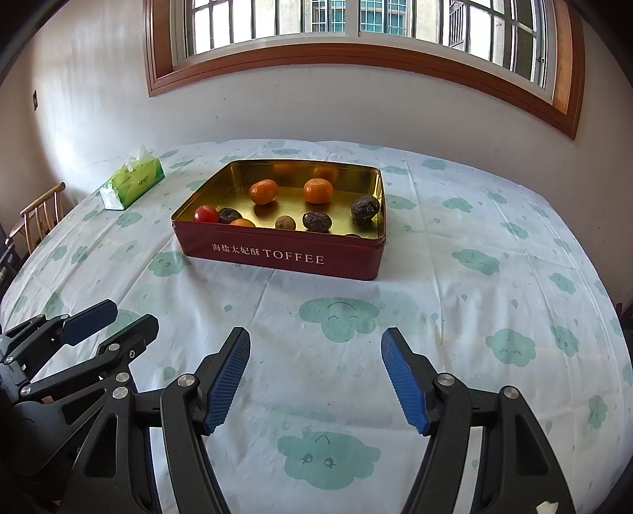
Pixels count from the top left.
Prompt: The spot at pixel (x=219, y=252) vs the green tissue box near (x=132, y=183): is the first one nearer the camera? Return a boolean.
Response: true

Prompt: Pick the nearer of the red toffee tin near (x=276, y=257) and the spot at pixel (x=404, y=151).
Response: the red toffee tin near (x=276, y=257)

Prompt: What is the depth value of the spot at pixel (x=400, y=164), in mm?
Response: 473 mm

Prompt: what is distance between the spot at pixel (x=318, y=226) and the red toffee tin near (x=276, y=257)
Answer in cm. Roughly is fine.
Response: 7 cm

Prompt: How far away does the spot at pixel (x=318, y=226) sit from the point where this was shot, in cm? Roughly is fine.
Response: 28 cm

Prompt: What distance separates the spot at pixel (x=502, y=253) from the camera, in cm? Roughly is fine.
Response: 27 cm

